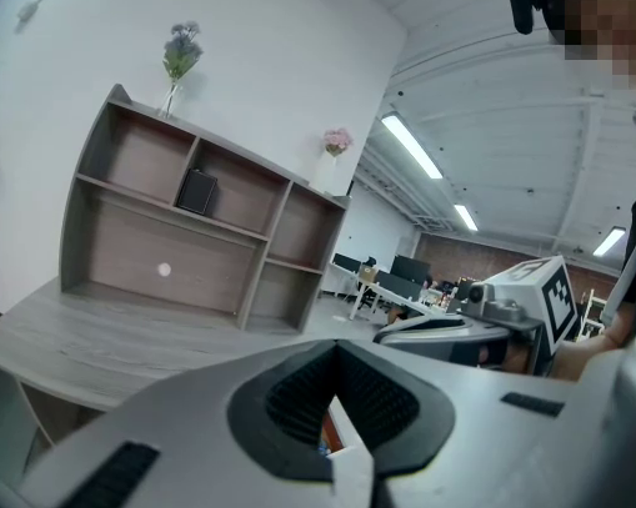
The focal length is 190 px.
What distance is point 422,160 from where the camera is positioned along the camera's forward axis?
5.154ft

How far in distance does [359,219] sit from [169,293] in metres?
3.420

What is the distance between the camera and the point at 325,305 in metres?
3.124

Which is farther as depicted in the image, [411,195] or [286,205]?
[411,195]

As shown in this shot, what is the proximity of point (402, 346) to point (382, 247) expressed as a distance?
13.580ft

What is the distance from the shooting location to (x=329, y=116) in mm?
605

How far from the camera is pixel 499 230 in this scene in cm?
285.5

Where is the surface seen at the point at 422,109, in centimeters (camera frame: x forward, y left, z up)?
(131.3, -94.7, 134.6)

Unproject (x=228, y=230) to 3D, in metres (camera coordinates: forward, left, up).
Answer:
(0.512, 0.257, 0.066)

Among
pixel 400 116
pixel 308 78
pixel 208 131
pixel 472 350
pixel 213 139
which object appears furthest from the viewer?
pixel 400 116

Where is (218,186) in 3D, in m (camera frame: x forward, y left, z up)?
(0.485, 0.284, 0.188)

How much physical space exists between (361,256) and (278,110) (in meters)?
3.452

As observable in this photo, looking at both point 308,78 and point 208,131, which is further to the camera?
point 308,78

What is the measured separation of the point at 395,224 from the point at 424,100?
3.037 metres

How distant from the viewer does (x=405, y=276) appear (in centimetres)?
218.1

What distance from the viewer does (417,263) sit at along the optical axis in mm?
2100

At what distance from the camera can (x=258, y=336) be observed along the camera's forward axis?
509mm

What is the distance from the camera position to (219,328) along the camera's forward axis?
46.9 centimetres

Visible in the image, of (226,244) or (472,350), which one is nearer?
(472,350)

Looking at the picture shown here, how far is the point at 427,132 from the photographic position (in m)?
1.595

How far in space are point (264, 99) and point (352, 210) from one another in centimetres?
310.8

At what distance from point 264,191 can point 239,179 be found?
8.3 cm

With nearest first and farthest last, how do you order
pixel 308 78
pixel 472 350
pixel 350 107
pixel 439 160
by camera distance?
1. pixel 472 350
2. pixel 308 78
3. pixel 350 107
4. pixel 439 160
